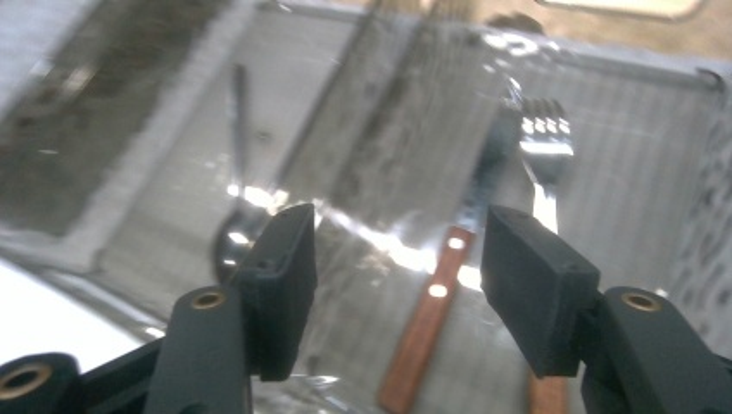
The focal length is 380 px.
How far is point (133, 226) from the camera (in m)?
0.261
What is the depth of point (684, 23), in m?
0.208
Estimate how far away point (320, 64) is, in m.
0.284
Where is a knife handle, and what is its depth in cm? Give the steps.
Location: (410, 359)
Endpoints: (413, 315), (441, 326)
Apparent size = √((441 − 413)² + (326 − 315)²) = 30 px
Physical size ≈ 1.5 cm
Depth = focal length × physical size / apparent size = 380 × 1.5 / 30 = 19.0 cm
